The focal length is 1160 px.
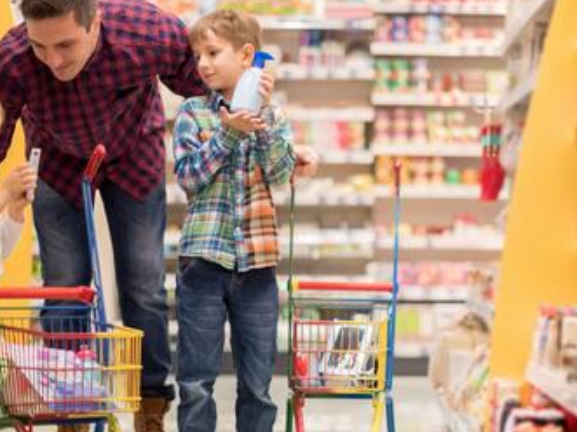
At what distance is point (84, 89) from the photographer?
3600mm

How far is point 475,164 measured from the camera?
8.28 metres

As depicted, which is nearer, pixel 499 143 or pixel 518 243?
pixel 518 243

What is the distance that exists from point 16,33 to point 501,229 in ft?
7.45

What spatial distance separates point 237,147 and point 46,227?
719mm

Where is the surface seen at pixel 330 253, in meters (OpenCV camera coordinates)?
(0.28, 0.25, 7.76)

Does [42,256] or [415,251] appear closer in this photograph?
[42,256]

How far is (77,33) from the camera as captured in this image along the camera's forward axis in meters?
3.32

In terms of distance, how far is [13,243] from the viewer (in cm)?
346

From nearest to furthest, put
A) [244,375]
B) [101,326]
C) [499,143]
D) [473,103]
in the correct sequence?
[101,326]
[244,375]
[499,143]
[473,103]

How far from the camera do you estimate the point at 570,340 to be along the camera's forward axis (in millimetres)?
2480

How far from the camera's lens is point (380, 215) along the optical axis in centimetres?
826

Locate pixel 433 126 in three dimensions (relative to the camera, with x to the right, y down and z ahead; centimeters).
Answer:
(100, -62, 798)

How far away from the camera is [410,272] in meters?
7.86

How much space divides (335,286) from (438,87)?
179 inches

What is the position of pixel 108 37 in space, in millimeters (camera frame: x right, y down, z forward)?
(-547, -547, 3619)

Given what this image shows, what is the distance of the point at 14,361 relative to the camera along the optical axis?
287cm

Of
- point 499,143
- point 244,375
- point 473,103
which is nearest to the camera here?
point 244,375

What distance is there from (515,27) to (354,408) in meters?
2.19

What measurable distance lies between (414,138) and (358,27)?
2.81 ft

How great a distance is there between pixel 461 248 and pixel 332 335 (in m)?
4.46

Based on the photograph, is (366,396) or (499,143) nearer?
(366,396)

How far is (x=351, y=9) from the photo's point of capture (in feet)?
26.3
